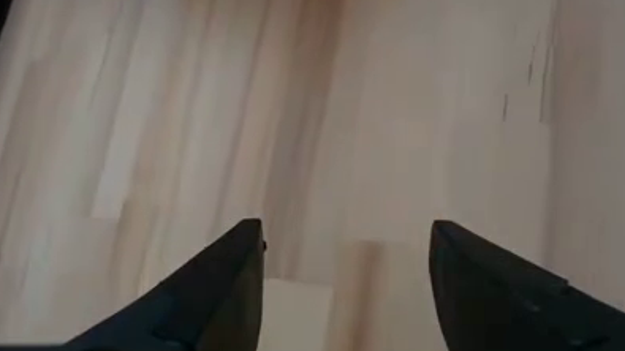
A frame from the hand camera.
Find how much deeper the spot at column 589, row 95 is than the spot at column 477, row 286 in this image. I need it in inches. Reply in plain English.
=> Estimated 6.1 inches.
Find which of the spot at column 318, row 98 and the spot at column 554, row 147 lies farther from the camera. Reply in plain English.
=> Probably the spot at column 318, row 98.
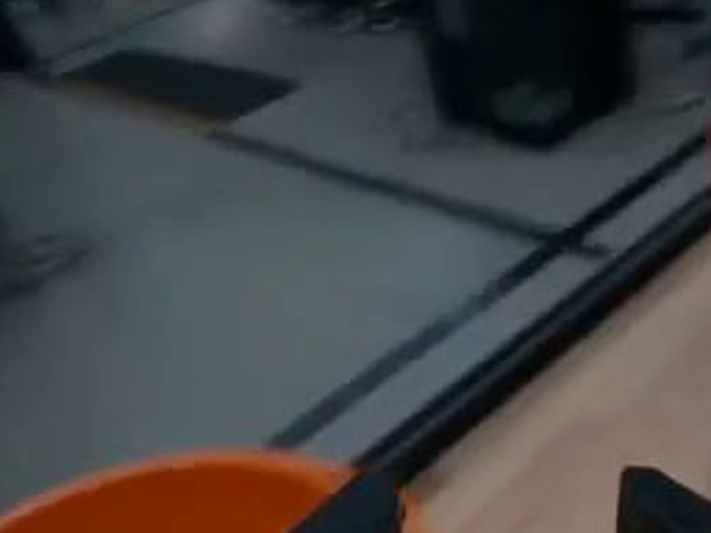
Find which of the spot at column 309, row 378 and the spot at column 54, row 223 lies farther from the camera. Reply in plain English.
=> Probably the spot at column 54, row 223.
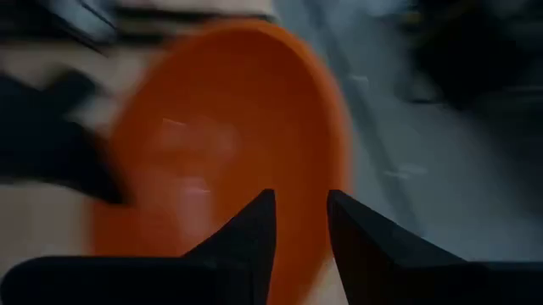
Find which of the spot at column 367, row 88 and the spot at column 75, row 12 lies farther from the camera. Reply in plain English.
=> Probably the spot at column 367, row 88.
